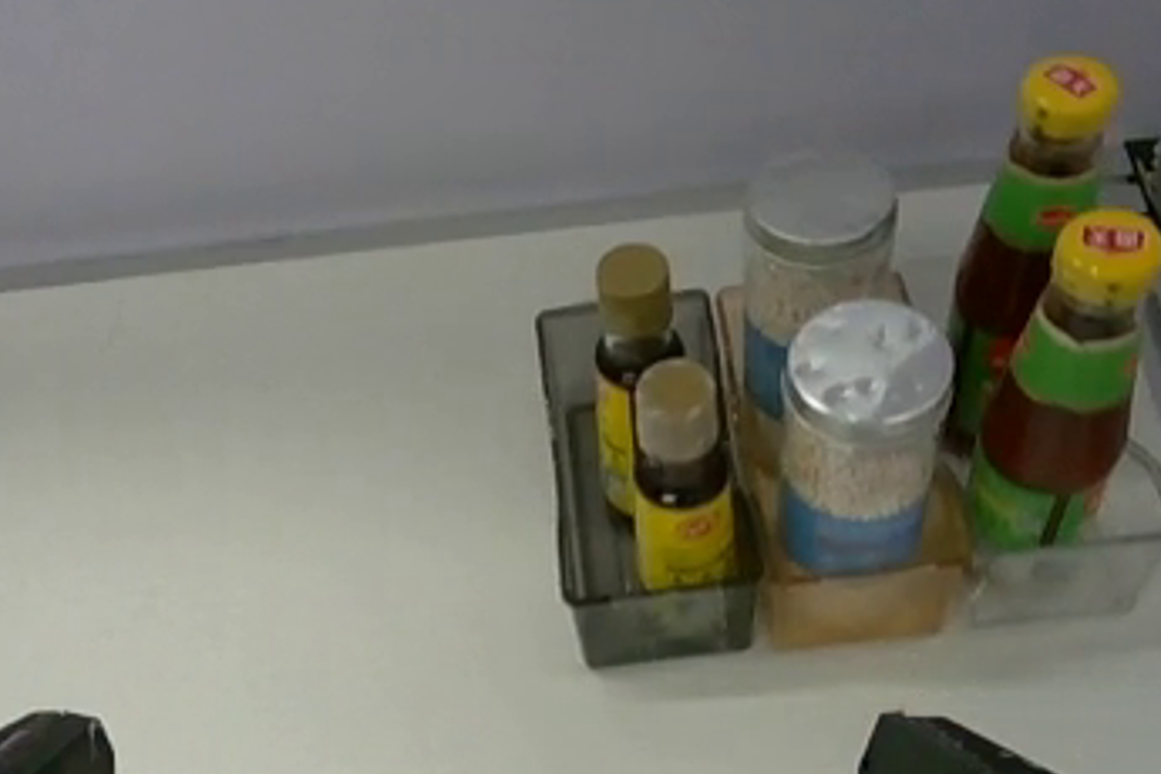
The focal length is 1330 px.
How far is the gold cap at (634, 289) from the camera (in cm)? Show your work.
Actual span ≈ 3.4 cm
Edges: (634, 243), (634, 334)
Apparent span = 334 − 243 = 91 px
Depth = focal length × actual span ÷ apparent span = 1330 × 3.4 ÷ 91 = 49.7 cm
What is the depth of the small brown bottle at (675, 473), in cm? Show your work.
Actual span ≈ 3.5 cm
Edges: (633, 475), (727, 471)
Apparent span = √((727 − 633)² + (475 − 471)²) = 94 px
Depth = focal length × actual span ÷ apparent span = 1330 × 3.5 ÷ 94 = 49.5 cm
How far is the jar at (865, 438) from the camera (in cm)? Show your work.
Actual span ≈ 5.2 cm
Edges: (786, 434), (937, 442)
Apparent span = √((937 − 786)² + (442 − 434)²) = 151 px
Depth = focal length × actual span ÷ apparent span = 1330 × 5.2 ÷ 151 = 45.8 cm
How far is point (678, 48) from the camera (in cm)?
67.6
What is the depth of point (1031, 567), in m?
0.524
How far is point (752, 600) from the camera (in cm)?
54.0
